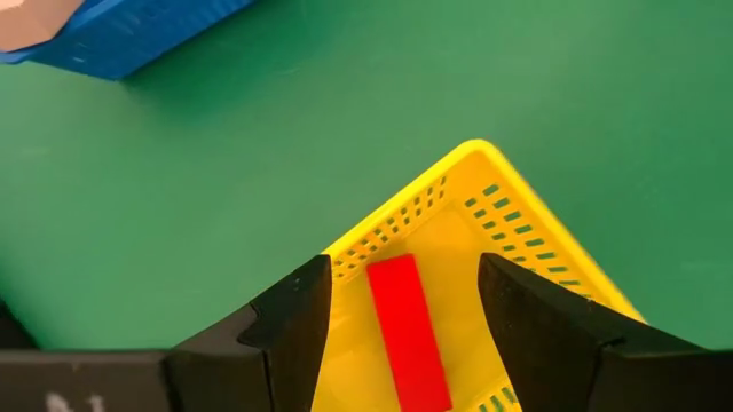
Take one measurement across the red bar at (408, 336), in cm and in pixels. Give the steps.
Real size ≈ 2.3 cm
Endpoints: (383, 343), (432, 330)
Size in pixels = √((432 - 383)² + (343 - 330)²) = 51 px
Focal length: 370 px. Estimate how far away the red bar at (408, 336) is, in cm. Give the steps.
Depth = focal length · real size / size in pixels = 370 · 2.3 / 51 = 16.7 cm
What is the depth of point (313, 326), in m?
0.08
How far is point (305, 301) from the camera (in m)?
0.08
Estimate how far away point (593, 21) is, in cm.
20.2
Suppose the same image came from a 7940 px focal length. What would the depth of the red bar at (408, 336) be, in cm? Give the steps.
Depth = focal length · real size / size in pixels = 7940 · 2.3 / 51 = 358.1 cm
